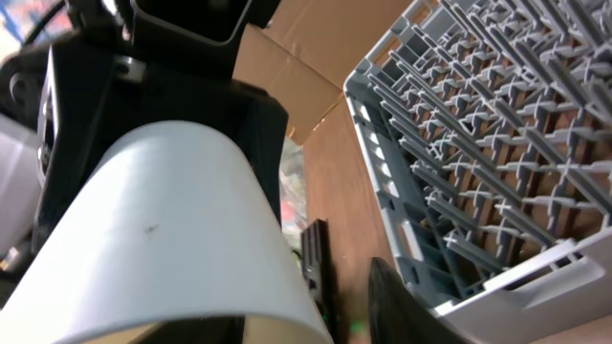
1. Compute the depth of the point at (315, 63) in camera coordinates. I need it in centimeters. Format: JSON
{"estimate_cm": 76.2}
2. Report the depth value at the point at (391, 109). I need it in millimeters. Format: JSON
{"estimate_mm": 491}
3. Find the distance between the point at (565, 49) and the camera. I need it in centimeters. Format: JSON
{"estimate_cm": 35.1}
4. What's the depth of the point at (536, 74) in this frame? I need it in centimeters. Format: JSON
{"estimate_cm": 35.4}
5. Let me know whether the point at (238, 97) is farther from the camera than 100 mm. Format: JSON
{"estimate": true}
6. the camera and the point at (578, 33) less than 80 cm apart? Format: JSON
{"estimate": true}
